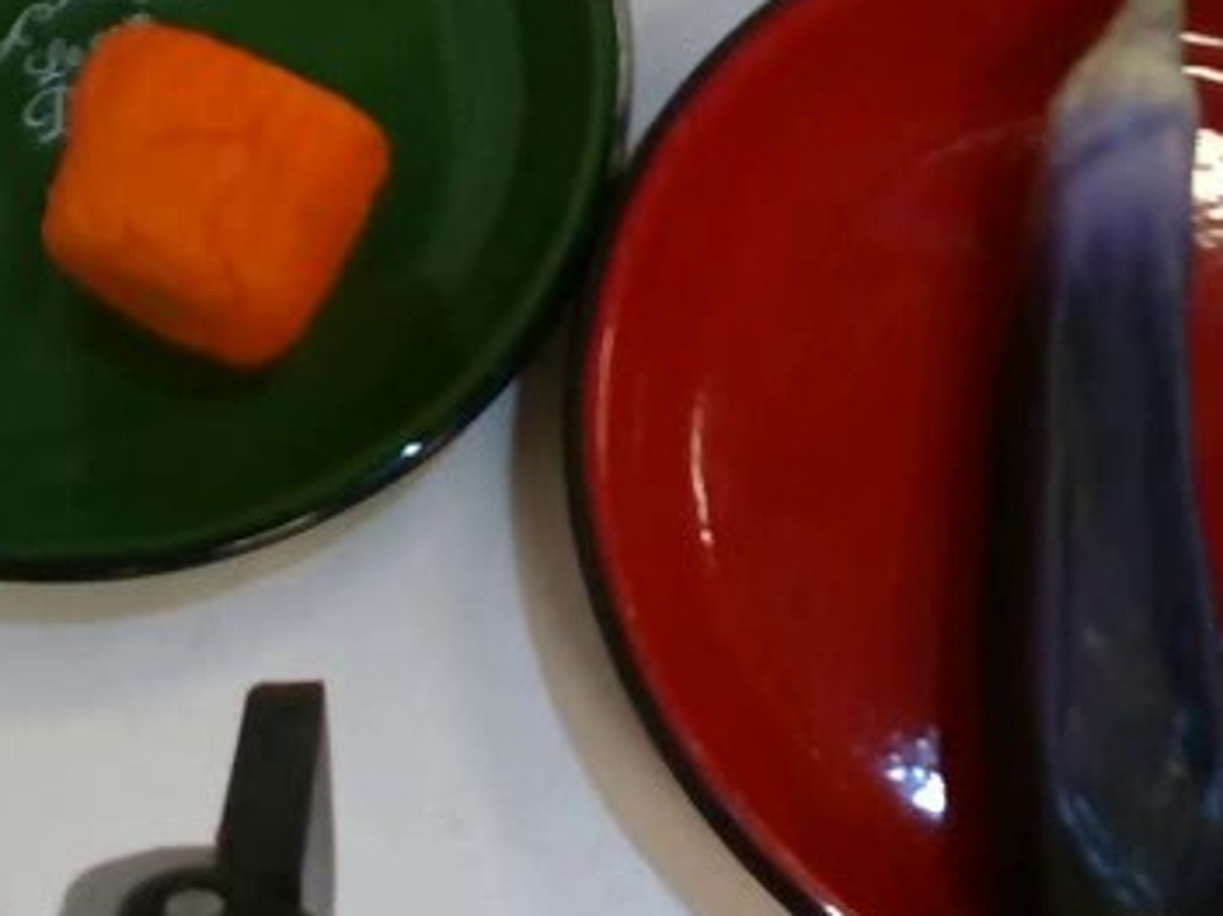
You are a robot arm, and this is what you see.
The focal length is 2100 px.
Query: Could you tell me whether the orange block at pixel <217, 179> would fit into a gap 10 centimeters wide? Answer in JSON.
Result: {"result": true}
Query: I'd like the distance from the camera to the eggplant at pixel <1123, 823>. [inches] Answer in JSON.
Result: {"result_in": 14.7}
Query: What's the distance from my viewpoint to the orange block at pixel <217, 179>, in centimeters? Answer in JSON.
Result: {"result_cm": 39.0}
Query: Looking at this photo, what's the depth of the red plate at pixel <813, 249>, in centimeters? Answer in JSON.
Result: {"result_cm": 44.3}
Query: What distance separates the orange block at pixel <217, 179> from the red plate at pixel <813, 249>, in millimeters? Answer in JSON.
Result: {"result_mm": 132}
